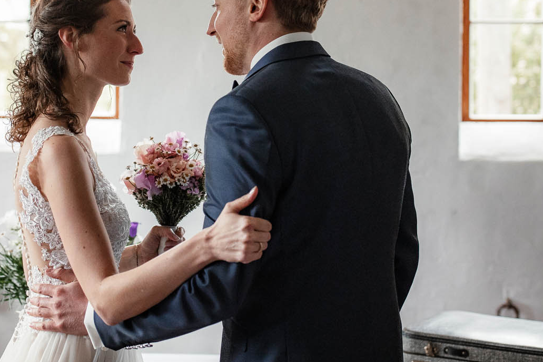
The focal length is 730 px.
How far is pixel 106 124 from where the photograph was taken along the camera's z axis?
374cm

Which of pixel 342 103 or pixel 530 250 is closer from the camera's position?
pixel 342 103

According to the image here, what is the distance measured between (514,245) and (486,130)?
1.93ft

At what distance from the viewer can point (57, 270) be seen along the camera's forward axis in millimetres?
1876

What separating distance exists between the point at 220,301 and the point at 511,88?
9.54ft

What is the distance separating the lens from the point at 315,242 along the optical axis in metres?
1.47

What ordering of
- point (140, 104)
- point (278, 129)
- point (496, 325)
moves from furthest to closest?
point (140, 104) → point (496, 325) → point (278, 129)

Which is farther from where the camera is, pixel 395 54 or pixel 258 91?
pixel 395 54

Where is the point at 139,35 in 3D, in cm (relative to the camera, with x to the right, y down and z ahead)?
(-63, -70, 346)

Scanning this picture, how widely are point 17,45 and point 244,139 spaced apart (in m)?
2.82

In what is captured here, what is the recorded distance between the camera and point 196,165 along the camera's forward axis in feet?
6.67

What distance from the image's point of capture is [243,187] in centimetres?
139

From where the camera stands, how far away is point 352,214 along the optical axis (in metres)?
1.49

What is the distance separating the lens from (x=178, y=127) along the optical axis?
11.6 ft

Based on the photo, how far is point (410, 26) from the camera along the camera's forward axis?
353 cm

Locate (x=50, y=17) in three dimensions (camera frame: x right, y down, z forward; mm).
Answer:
(-594, -441, 1919)

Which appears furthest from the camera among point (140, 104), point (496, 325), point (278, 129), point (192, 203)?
point (140, 104)

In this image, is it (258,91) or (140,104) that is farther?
(140,104)

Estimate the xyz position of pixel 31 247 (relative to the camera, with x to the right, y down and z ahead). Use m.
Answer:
(-0.63, 0.18, 1.89)

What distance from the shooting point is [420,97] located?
3550 mm

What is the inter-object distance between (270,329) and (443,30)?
243cm

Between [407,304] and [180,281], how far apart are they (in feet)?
7.73

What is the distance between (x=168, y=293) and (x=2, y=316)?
7.89 feet
